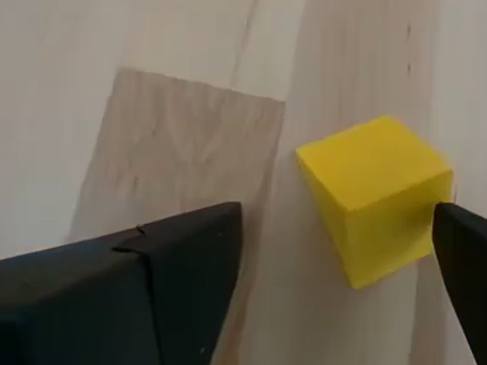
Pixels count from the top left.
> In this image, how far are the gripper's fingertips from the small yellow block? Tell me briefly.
I estimate 1.7 centimetres.
